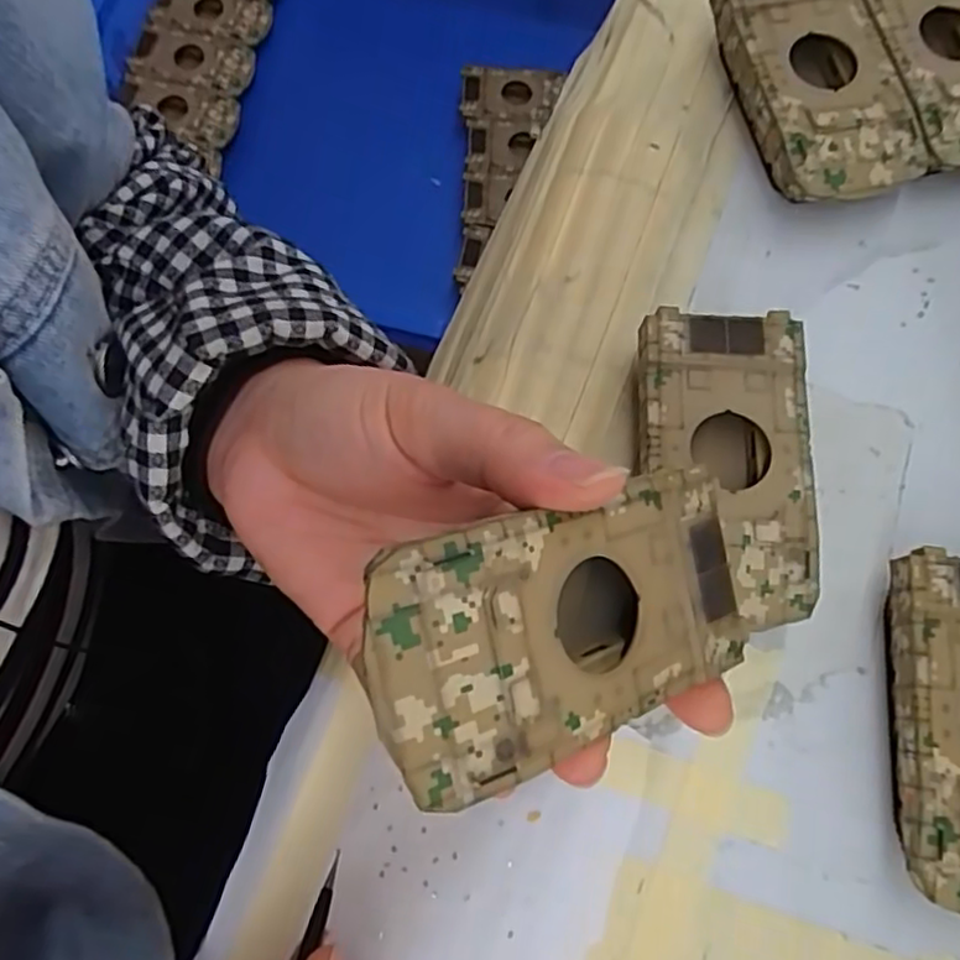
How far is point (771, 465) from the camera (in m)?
0.23
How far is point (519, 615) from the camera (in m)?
0.15
